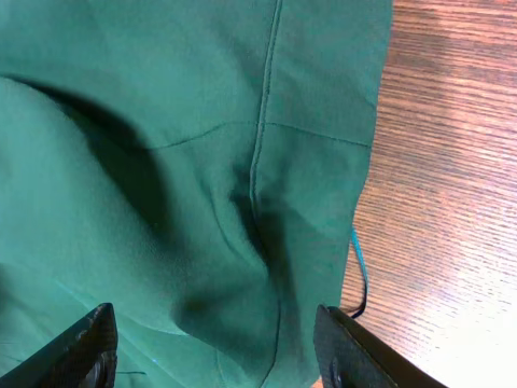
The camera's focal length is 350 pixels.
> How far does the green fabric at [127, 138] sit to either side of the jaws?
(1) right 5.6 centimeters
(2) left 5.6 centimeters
2
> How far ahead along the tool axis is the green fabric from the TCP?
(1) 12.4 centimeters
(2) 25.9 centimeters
1
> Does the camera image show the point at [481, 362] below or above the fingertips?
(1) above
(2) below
2
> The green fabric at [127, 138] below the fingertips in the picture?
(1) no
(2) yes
1
